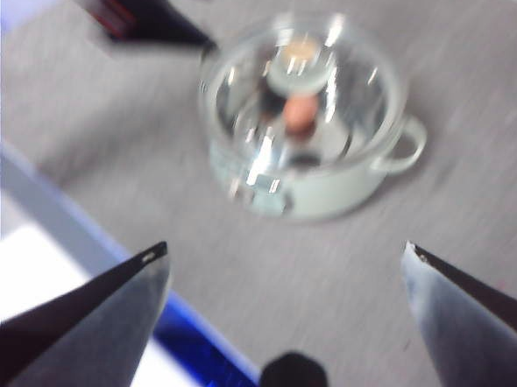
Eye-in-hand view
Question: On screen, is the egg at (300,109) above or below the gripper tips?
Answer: above

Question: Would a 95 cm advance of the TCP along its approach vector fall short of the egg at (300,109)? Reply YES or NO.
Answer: NO

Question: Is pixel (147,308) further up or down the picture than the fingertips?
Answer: down

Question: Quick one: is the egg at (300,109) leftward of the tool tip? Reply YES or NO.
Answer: NO

